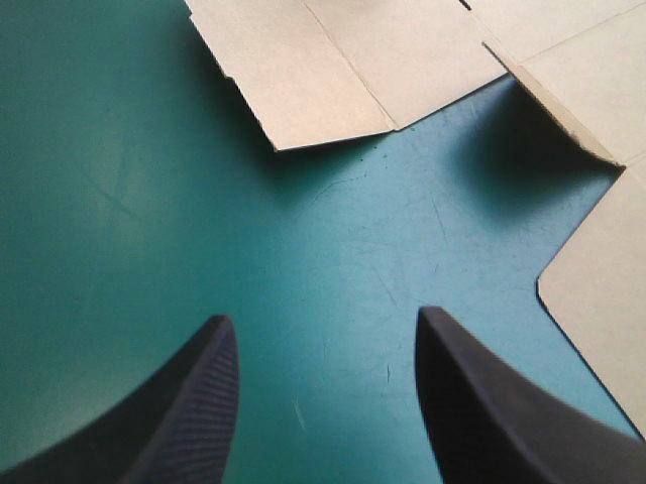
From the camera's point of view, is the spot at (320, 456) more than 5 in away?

Yes

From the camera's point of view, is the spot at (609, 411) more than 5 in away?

Yes

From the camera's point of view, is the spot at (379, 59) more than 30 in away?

No

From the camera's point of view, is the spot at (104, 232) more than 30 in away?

No

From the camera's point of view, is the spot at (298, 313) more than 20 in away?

No

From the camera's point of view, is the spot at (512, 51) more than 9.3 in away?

Yes

